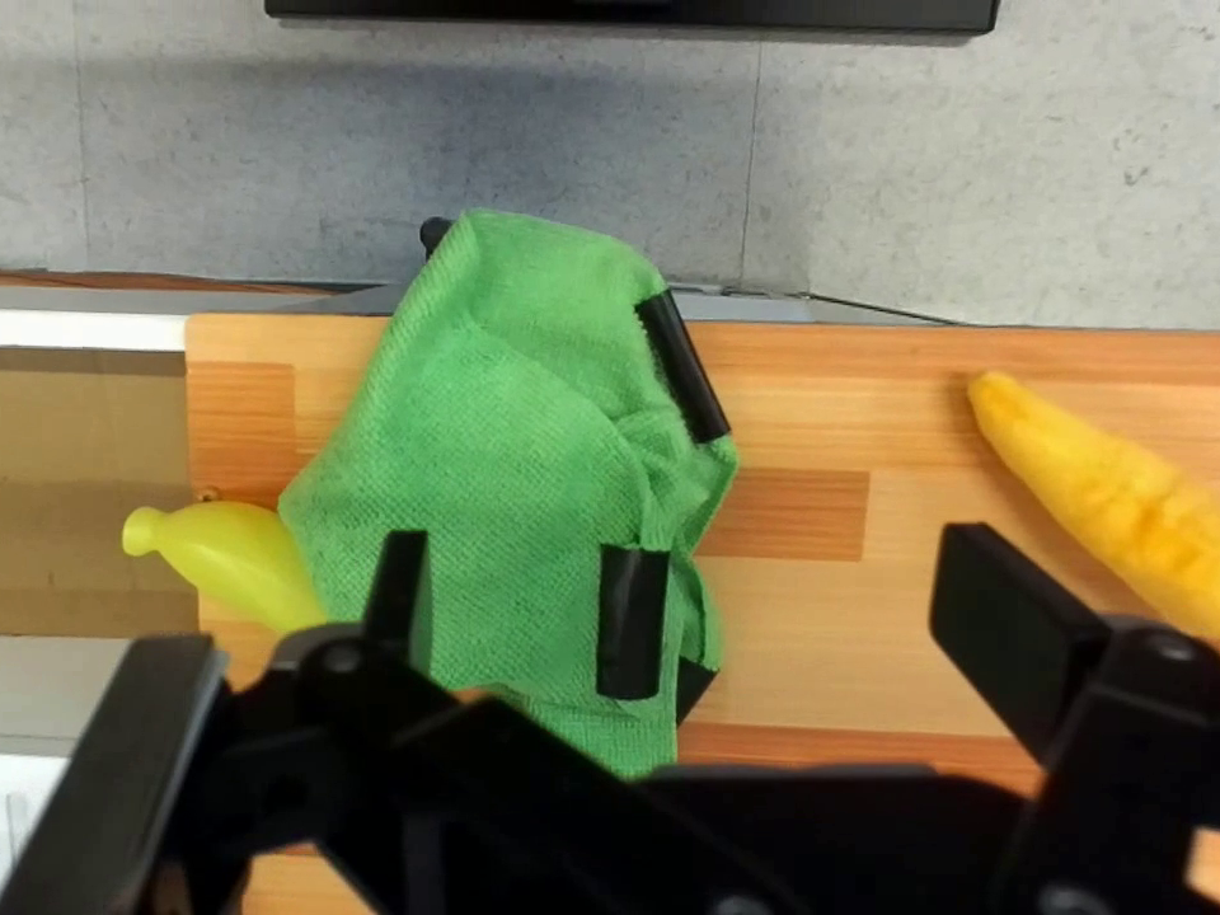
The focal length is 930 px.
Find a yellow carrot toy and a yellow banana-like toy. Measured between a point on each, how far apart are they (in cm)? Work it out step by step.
Yellow carrot toy: at (1140, 508), depth ≈ 25.3 cm
Yellow banana-like toy: at (238, 561), depth ≈ 29.9 cm
Offset in the image plane ≈ 26.0 cm
Depth offset = 29.9 - 25.3 = 4.6 cm
Distance = sqrt(offset in the image plane^2 + depth offset^2) = sqrt(26.0^2 + 4.6^2) = 26.4 cm
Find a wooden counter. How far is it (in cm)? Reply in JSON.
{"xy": [810, 610], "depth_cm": 30.4}
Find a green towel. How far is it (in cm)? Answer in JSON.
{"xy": [505, 446], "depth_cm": 27.2}
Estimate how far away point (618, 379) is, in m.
0.277
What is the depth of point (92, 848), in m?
0.077
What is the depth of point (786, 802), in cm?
8.5
